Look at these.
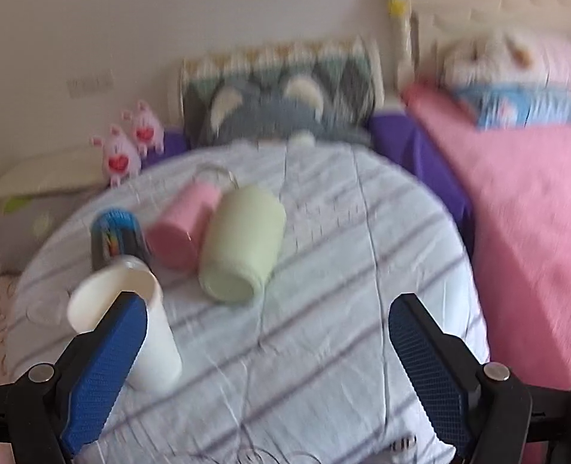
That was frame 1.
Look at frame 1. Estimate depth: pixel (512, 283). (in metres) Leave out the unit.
0.534
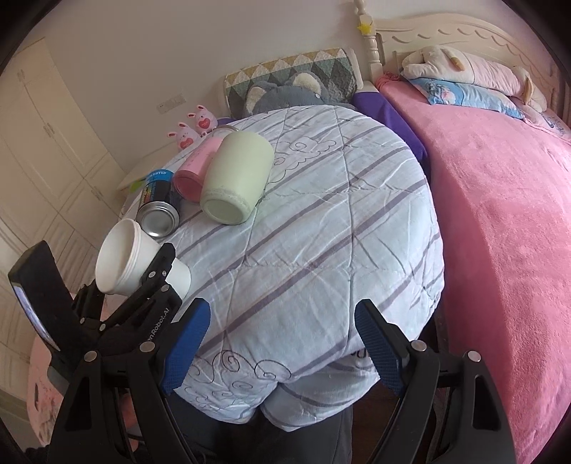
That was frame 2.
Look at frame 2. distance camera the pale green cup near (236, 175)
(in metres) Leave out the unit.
0.224
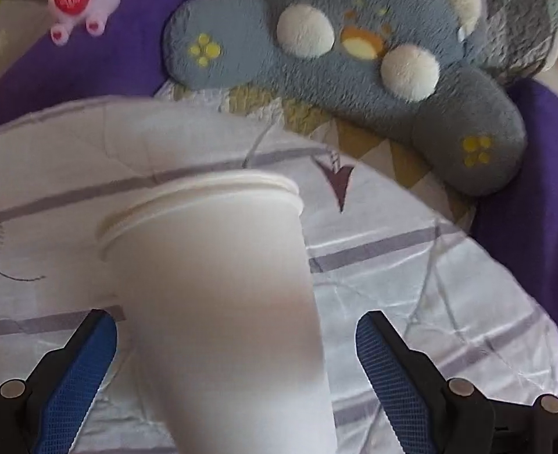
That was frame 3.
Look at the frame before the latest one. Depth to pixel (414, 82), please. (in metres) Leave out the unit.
0.666
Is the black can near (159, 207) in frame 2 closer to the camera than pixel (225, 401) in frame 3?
No
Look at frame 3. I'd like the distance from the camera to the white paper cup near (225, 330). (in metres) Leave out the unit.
0.092
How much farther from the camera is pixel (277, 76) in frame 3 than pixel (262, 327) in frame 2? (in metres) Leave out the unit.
0.407
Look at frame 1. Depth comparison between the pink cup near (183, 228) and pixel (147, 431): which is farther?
pink cup near (183, 228)
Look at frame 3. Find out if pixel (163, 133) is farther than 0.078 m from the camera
Yes
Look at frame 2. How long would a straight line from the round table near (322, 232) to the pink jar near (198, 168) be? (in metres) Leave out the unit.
0.185
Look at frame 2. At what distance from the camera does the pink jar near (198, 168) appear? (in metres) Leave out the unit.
0.269
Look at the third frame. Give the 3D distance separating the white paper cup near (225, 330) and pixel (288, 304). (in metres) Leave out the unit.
0.019
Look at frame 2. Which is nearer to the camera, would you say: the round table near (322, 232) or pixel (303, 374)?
pixel (303, 374)
